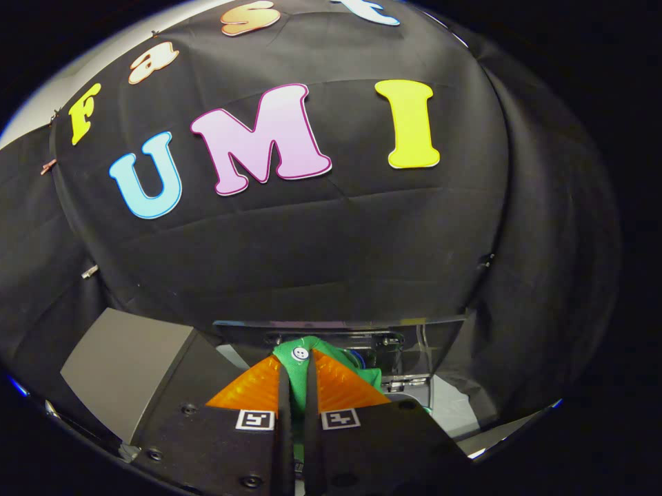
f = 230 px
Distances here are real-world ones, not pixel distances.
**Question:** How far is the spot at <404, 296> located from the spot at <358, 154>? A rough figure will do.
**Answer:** 64 centimetres

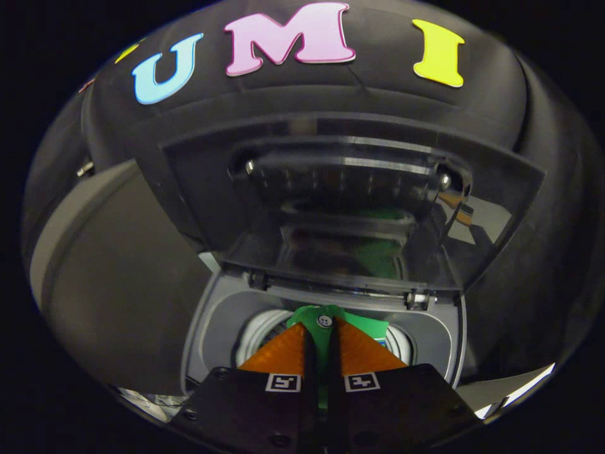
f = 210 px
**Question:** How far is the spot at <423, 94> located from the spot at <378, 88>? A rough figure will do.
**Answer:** 13 centimetres

